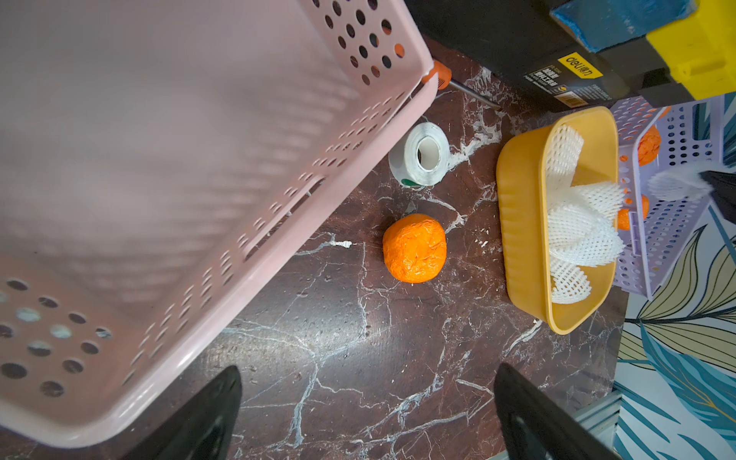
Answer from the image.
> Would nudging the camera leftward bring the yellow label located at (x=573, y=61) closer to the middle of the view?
no
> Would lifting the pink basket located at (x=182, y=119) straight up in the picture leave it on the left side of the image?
yes
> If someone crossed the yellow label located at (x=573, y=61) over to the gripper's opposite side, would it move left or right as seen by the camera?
left
